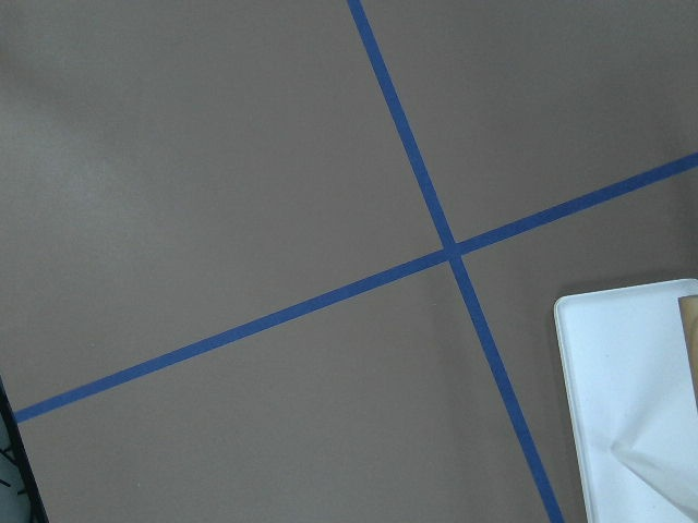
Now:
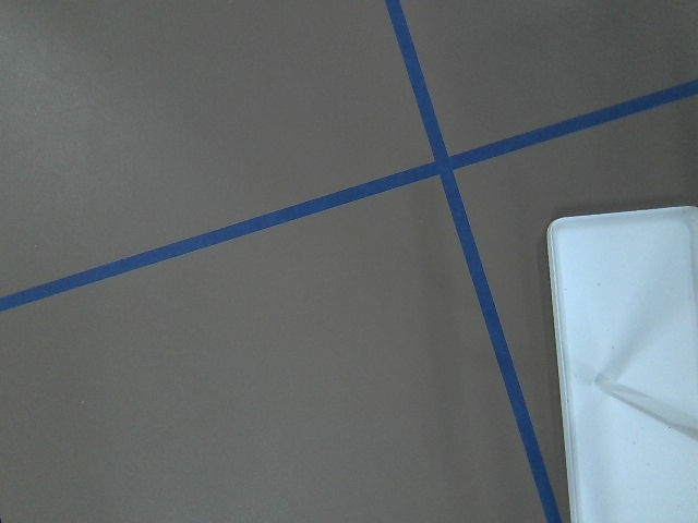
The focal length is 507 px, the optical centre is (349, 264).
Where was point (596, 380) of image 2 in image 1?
[611, 448]
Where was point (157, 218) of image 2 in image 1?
[196, 314]
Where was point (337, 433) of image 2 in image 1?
[369, 505]
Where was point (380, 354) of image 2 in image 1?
[404, 430]
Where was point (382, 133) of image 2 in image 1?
[393, 226]
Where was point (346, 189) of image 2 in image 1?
[363, 279]
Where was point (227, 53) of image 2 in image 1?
[250, 164]
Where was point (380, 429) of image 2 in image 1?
[409, 501]
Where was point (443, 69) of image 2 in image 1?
[445, 164]
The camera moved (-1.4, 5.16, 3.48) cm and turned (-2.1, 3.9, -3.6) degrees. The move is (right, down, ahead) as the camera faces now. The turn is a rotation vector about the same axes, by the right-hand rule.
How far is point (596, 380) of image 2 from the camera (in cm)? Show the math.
Same point in image 1: (611, 448)
Lens distortion: small
Without the rotation = (611, 448) rotated by (2.1, -3.9, 3.6) degrees = (555, 436)
Shift in y = 436 - 380 = 56 px
Pixels from centre = 436 - 264 = 172 px
Depth = (focal length · move down - pixels from centre · move ahead) / shift = (507 · 5.16 - 172 · 3.48) / 56 = (2616.12 - 598.56) / 56 = 2017.56 / 56 = 36.0 cm
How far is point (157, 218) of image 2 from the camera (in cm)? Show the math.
Same point in image 1: (196, 314)
Lens distortion: small
Without the rotation = (196, 314) rotated by (2.1, -3.9, 3.6) degrees = (156, 285)
Shift in y = 285 - 218 = 67 px
Pixels from centre = 285 - 264 = 21 px
Depth = (focal length · move down - pixels from centre · move ahead) / shift = (507 · 5.16 - 21 · 3.48) / 67 = (2616.12 - 73.08) / 67 = 2543.04 / 67 = 38.0 cm
